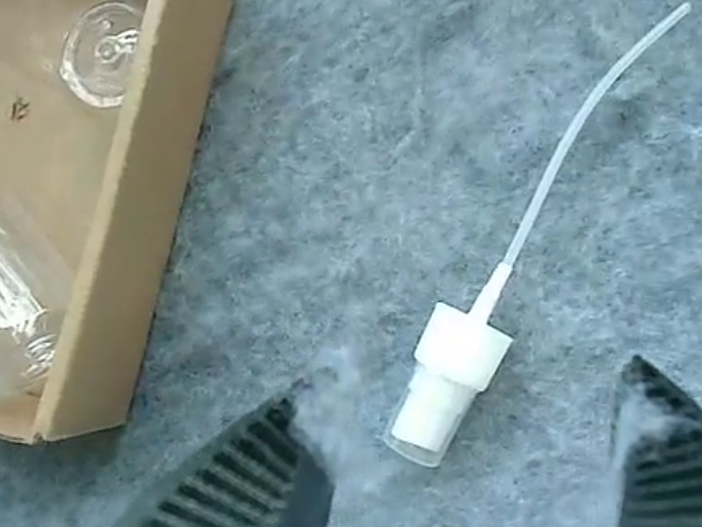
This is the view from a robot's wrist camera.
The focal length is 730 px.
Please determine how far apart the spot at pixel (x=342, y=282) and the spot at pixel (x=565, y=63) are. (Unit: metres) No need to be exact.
0.09 metres
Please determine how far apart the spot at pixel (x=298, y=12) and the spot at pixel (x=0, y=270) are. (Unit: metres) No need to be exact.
0.13 metres
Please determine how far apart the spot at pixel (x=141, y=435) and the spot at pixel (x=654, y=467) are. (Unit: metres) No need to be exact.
0.17 metres
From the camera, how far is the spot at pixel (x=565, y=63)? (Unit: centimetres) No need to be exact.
21 centimetres
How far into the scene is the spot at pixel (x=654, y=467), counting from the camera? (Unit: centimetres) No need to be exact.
10 centimetres
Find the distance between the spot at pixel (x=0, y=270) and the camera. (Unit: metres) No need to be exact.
0.24 metres
